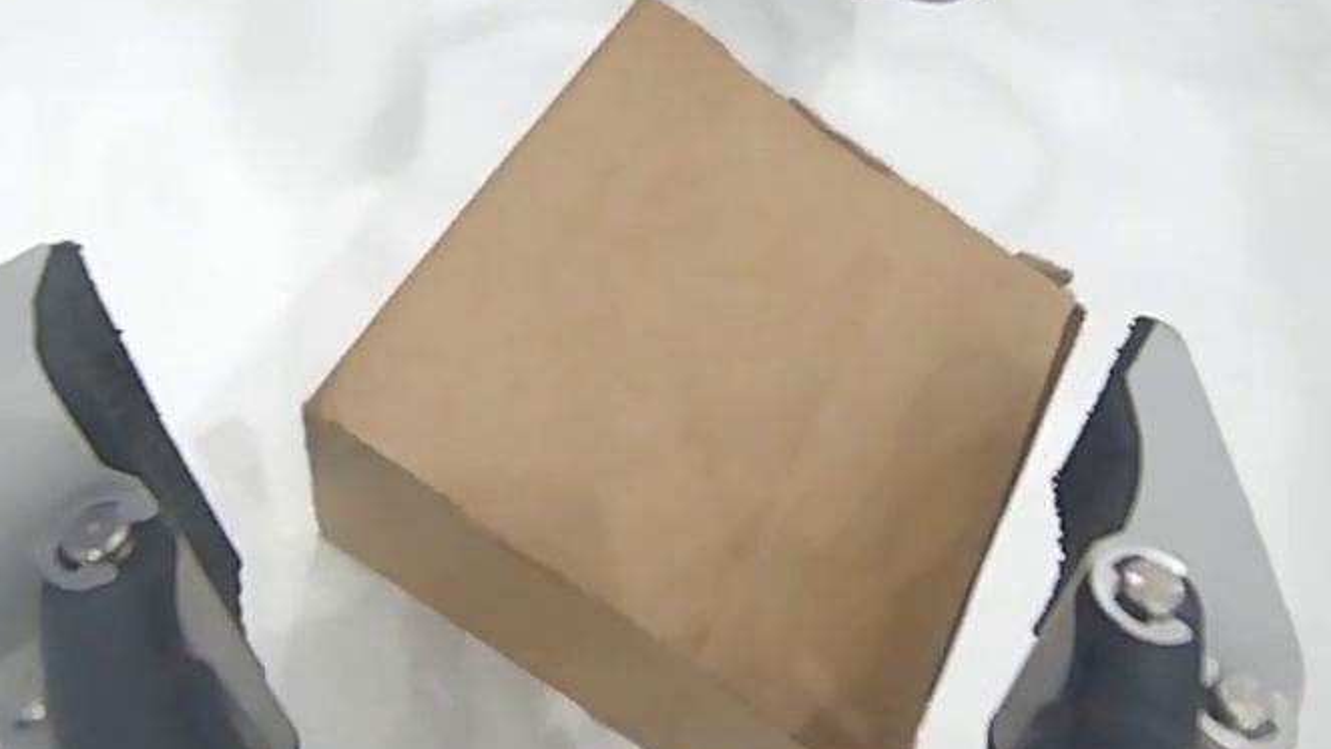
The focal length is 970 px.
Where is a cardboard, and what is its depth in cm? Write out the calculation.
Location: (695, 418)
Edges: (443, 236), (966, 595)
Apparent span = sqrt((966 - 443)^2 + (595 - 236)^2) = 634 px
Actual span ≈ 7.7 cm
Depth = focal length * actual span / apparent span = 970 * 7.7 / 634 = 11.8 cm
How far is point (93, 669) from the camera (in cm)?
6.7
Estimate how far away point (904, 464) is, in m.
0.122
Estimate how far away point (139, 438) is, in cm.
9.2
